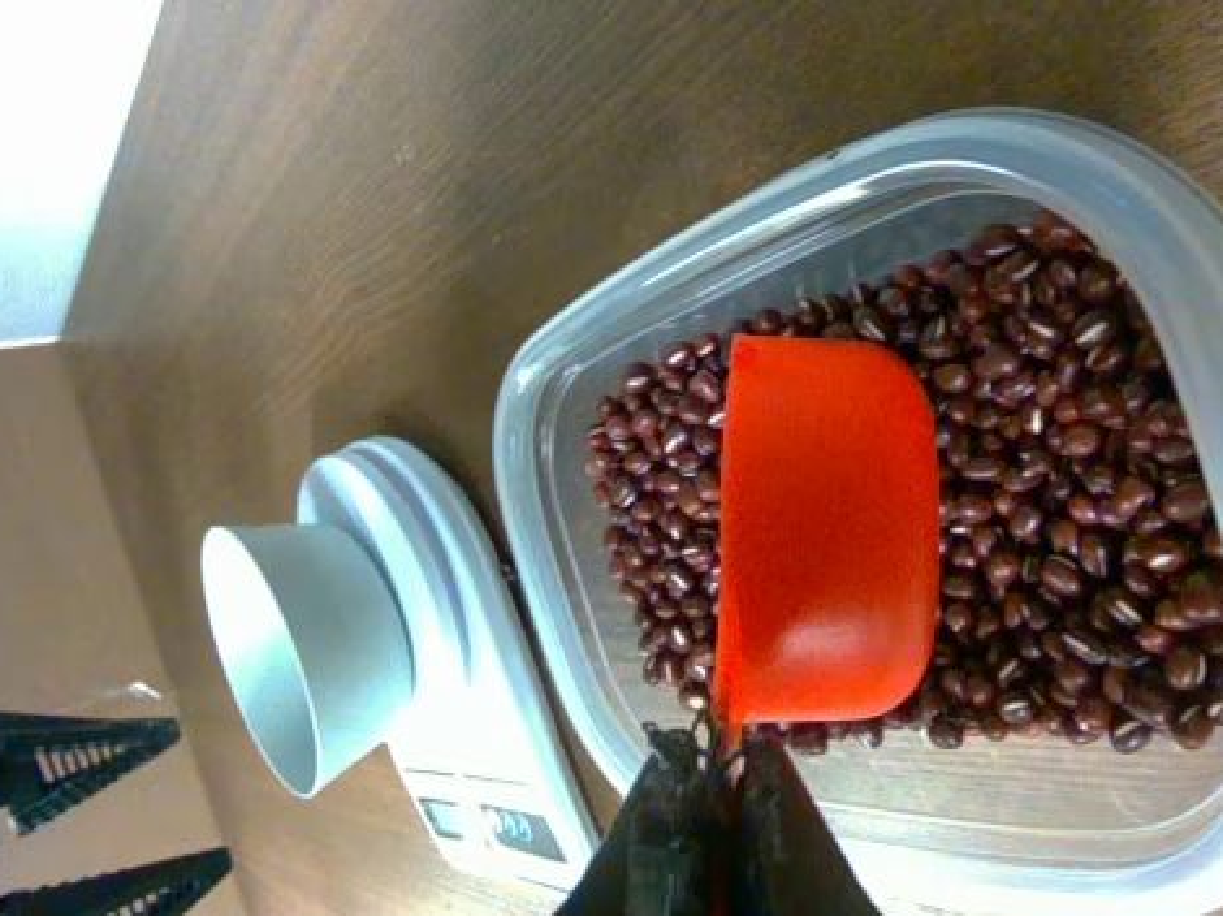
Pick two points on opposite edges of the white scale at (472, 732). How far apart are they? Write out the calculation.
Real size: about 21.0 cm
Edges: (359, 444), (532, 879)
Size in pixels = sqrt((532 - 359)^2 + (879 - 444)^2) = 468 px
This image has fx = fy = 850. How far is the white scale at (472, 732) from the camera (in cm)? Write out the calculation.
Depth = focal length * real size / size in pixels = 850 * 21.0 / 468 = 38.1 cm
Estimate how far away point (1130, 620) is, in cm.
13.5
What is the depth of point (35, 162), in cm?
62.8
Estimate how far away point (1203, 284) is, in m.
0.09
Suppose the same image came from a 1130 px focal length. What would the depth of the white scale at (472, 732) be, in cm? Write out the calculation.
Depth = focal length * real size / size in pixels = 1130 * 21.0 / 468 = 50.7 cm
